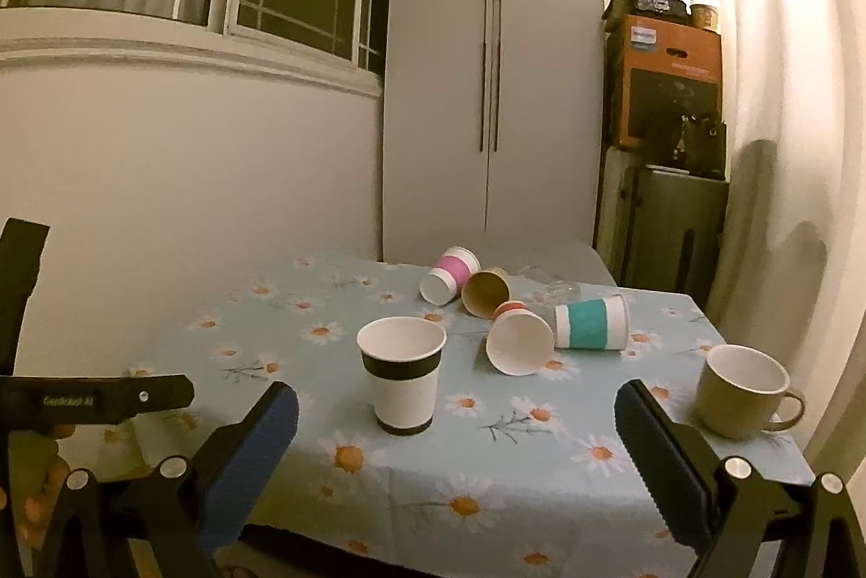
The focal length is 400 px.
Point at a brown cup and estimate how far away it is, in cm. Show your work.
Location: (486, 291)
Endpoints: (468, 312), (500, 276)
Size in pixels = √((500 − 468)² + (312 − 276)²) = 48 px
Real size ≈ 7.2 cm
Distance from the camera = focal length × real size / size in pixels = 400 × 7.2 / 48 = 60.0 cm
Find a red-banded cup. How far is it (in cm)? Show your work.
Location: (518, 340)
Endpoints: (497, 369), (537, 315)
Size in pixels = √((537 − 497)² + (369 − 315)²) = 67 px
Real size ≈ 7.6 cm
Distance from the camera = focal length × real size / size in pixels = 400 × 7.6 / 67 = 45.4 cm
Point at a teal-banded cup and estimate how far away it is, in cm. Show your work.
Location: (591, 324)
Endpoints: (591, 298), (592, 350)
Size in pixels = √((592 − 591)² + (350 − 298)²) = 52 px
Real size ≈ 6.5 cm
Distance from the camera = focal length × real size / size in pixels = 400 × 6.5 / 52 = 50.0 cm
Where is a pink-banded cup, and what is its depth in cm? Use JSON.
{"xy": [449, 275], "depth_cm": 60.0}
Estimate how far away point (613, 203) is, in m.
1.502
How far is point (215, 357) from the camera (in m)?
0.426
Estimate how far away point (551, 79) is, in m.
1.534
